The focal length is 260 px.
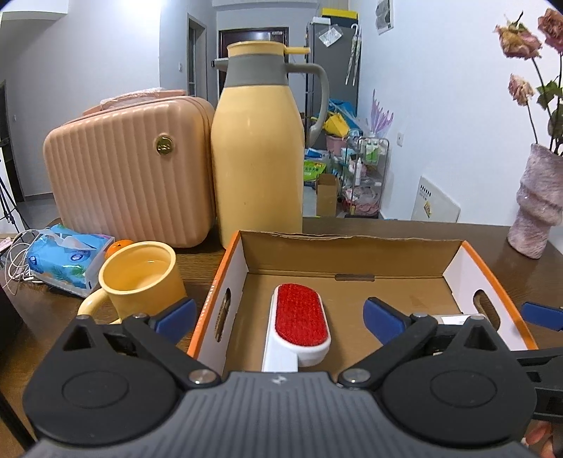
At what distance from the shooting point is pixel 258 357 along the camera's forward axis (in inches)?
9.95

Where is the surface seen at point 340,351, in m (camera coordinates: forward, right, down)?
(0.258, 0.064, 0.125)

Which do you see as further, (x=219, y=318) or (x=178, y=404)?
(x=219, y=318)

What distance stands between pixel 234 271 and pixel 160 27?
270.2 centimetres

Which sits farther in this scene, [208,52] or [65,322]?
[208,52]

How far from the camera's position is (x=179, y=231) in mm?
382

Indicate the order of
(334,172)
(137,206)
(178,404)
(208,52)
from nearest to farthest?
(178,404)
(137,206)
(334,172)
(208,52)

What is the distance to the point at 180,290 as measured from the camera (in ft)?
0.915

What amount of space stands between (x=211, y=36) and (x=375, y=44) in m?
2.823

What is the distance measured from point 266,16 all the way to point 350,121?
292.5 centimetres

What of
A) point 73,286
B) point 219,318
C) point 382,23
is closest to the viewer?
point 219,318

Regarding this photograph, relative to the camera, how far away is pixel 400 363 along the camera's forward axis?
67mm

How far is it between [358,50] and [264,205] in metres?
2.778

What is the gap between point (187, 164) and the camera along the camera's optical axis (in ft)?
1.082

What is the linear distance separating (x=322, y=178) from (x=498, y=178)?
1.550m

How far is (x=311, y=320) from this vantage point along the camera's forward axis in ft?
0.752

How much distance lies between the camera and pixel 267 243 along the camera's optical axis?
0.341m

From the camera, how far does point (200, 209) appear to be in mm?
371

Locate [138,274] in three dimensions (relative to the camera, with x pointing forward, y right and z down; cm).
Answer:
(29.8, -18.1, 5.0)

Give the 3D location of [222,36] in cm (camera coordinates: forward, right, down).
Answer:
(343.7, -98.3, -336.0)

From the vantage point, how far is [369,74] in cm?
204.7

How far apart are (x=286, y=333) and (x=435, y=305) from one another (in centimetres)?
22.9

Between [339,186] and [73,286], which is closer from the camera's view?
[73,286]
